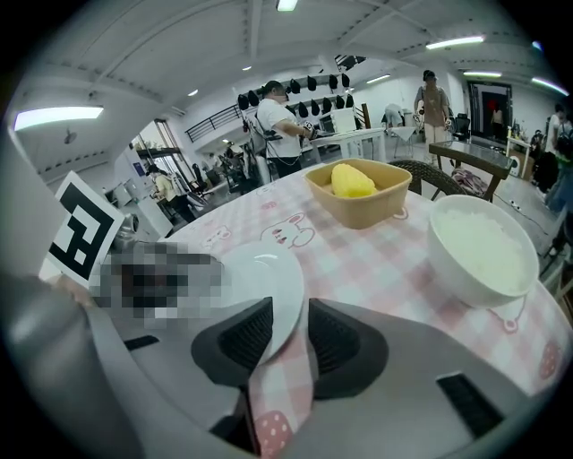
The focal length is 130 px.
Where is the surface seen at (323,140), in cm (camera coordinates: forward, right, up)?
(137.8, 39.1, 108.6)

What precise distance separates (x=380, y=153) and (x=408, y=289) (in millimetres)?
1735

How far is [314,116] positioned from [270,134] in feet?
5.00

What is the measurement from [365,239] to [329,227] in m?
0.05

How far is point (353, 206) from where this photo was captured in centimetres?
13.3

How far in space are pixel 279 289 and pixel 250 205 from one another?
272mm

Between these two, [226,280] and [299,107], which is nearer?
[226,280]

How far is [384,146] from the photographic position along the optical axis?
1.16 metres

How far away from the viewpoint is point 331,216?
193 millimetres

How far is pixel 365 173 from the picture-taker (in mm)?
215

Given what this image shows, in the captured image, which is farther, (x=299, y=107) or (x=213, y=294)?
(x=299, y=107)

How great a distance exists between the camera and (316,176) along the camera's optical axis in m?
0.25

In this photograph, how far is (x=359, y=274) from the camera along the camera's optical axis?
114 mm

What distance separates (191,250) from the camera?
0.903ft

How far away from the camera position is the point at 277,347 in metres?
0.08

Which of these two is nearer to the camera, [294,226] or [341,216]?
[341,216]

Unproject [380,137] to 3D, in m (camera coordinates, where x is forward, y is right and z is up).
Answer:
(1.102, 0.953, 1.014)
